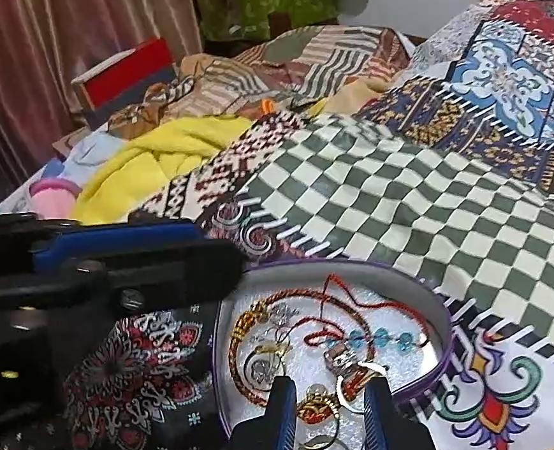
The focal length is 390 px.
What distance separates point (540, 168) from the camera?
12.42 inches

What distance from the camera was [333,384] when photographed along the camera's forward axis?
142mm

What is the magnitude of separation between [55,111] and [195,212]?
1.515 m

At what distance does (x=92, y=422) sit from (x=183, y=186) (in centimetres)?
18.2

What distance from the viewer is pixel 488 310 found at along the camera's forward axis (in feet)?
0.505

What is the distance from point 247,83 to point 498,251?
72.7 cm

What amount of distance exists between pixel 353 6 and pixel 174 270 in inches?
68.98

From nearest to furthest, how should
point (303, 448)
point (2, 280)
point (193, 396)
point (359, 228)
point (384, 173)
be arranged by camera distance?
point (2, 280)
point (303, 448)
point (193, 396)
point (359, 228)
point (384, 173)

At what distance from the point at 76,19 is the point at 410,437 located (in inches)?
69.80

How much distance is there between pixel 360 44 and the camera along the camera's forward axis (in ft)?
2.885

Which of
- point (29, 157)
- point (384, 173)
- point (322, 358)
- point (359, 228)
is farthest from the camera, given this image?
point (29, 157)

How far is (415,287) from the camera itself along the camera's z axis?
0.153 metres

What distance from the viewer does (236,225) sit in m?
0.226

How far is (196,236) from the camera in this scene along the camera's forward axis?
0.440ft

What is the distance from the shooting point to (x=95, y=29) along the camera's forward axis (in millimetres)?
1389

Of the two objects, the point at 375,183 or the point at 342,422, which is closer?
the point at 342,422

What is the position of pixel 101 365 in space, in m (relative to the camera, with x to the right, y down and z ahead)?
(-0.097, 0.071, 0.188)

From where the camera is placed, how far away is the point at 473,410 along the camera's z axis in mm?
137

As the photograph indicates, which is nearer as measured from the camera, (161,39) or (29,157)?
(161,39)

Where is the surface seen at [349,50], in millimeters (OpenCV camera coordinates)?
(161, -431, 887)

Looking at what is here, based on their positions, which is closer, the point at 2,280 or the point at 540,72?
the point at 2,280

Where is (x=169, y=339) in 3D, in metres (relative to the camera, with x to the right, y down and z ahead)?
(-0.058, 0.058, 0.197)

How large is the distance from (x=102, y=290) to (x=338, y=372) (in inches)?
3.96
